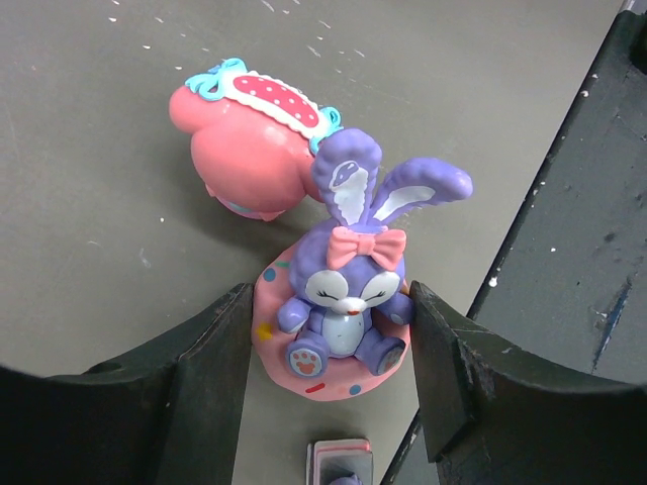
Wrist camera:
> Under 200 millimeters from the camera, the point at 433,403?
Yes.
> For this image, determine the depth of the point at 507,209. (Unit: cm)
18.0 centimeters.
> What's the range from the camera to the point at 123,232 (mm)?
150 millimeters.
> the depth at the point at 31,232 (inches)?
5.7 inches.
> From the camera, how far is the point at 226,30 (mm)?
159 millimeters.
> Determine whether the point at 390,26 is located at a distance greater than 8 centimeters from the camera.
Yes.
